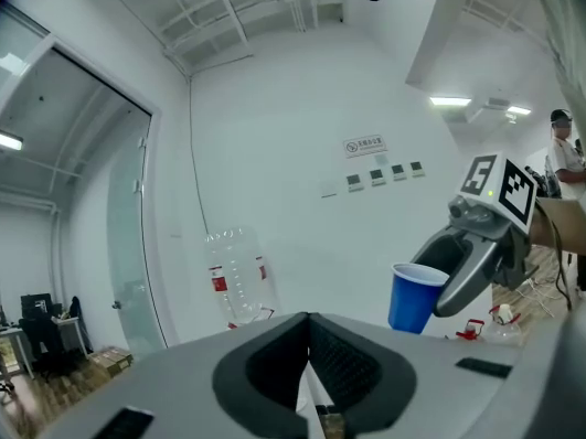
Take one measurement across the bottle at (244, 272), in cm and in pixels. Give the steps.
Real size ≈ 24.0 cm
Endpoints: (211, 284), (265, 266)
Apparent size = √((265 − 211)² + (284 − 266)²) = 57 px
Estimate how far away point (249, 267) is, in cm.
68.3
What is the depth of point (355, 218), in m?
0.87
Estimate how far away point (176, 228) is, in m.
0.95
